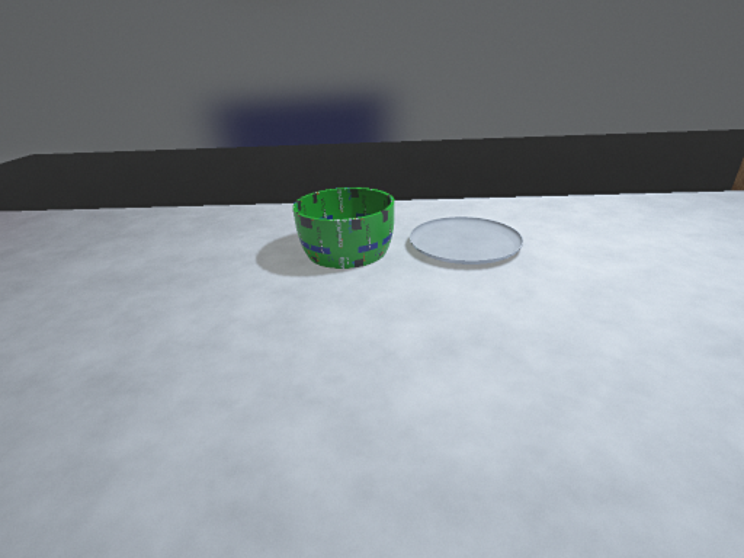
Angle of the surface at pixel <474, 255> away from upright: 83°
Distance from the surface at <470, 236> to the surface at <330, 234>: 222 millimeters
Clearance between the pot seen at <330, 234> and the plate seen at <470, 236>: 26 millimeters
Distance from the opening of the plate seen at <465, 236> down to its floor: 10 millimeters
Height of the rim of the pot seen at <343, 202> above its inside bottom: 69 millimeters
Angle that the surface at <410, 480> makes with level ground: 0°
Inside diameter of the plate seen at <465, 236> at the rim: 155 millimeters
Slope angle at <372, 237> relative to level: 84°
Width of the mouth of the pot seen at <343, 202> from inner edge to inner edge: 129 millimeters
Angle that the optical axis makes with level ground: 29°
